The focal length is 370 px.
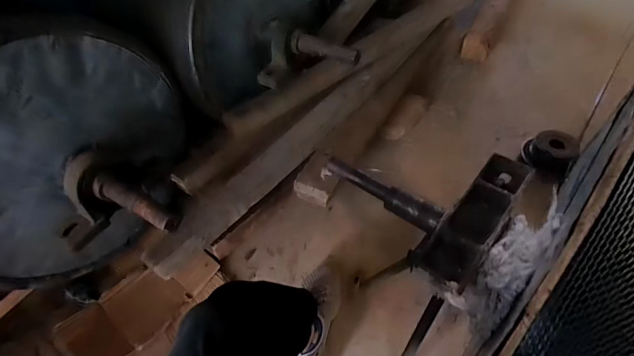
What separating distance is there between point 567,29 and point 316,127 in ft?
4.212

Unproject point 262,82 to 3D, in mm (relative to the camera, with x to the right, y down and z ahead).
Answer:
(-154, -272, 1051)

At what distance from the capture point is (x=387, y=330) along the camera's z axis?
0.868 metres

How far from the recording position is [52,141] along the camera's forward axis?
0.748 meters

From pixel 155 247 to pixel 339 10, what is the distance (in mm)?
940

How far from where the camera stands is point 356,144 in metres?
1.073

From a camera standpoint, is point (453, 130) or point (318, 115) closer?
point (318, 115)

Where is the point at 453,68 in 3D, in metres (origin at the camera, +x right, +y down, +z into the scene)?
(0.556, -0.446, 1.501)

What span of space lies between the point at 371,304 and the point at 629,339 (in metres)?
0.706

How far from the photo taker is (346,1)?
48.80 inches

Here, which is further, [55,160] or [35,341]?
[35,341]

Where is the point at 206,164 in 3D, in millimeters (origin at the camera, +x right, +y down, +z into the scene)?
(-305, -37, 1013)

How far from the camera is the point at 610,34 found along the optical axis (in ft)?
5.007

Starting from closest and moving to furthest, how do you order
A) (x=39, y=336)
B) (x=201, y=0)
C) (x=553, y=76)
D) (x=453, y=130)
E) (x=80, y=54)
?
(x=80, y=54) → (x=201, y=0) → (x=39, y=336) → (x=453, y=130) → (x=553, y=76)

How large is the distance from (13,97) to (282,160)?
586 mm

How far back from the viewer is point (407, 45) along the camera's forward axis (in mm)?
1316

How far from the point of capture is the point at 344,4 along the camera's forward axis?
1.241 meters

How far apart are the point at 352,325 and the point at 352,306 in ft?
0.140

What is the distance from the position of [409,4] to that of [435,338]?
135.7 centimetres

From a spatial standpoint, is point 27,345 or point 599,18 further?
point 599,18

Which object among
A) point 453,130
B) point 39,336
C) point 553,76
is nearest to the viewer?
point 39,336

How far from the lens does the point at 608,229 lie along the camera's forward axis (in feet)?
0.804

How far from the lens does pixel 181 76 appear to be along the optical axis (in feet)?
3.179
